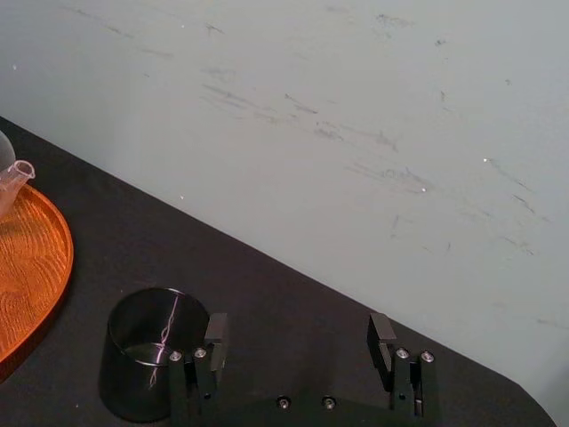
Seen from the camera, the spot at pixel <340, 68> lies at a depth of 36cm.
Of the two, the spot at pixel <272, 138> and the spot at pixel <304, 384>, the farther is the spot at pixel <272, 138>.
Seen from the camera, of the spot at pixel <258, 412> and the spot at pixel <166, 317> the further one is the spot at pixel <166, 317>.
The photo places the spot at pixel <130, 25> at a depth of 41cm.
